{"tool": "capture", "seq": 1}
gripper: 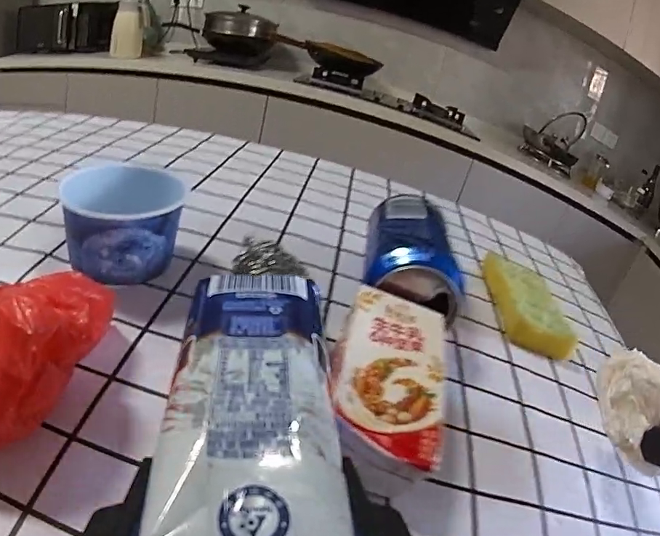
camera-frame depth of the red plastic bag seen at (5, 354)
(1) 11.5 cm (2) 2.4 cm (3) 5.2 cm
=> 1
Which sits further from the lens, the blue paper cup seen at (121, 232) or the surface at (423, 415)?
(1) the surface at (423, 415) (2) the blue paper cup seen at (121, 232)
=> 2
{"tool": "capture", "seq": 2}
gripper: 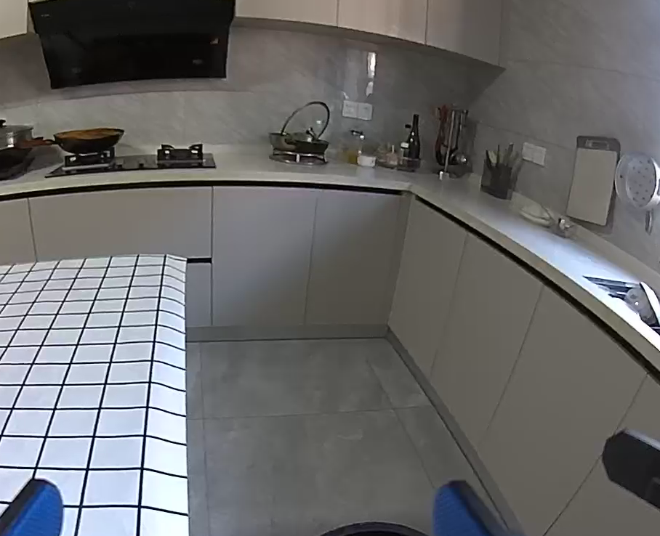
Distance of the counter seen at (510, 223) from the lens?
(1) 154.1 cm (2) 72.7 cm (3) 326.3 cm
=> 1
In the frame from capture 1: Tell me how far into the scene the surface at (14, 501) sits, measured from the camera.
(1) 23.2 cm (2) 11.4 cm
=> 2
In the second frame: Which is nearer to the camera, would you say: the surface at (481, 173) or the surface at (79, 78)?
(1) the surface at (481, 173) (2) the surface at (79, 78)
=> 2
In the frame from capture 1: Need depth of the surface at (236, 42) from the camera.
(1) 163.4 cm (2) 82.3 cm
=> 1
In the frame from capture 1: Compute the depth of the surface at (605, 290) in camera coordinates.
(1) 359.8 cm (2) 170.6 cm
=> 2
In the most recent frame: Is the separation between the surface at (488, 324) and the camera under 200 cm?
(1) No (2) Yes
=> 2
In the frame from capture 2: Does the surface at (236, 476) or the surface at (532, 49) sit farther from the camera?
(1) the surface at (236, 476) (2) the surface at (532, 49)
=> 2
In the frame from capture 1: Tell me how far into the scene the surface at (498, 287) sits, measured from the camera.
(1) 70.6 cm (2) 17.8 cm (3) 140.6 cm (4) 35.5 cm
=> 4
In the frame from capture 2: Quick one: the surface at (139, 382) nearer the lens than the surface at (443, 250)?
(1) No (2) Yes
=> 2
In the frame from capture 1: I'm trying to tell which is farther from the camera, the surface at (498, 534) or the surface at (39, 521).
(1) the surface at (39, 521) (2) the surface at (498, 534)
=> 2
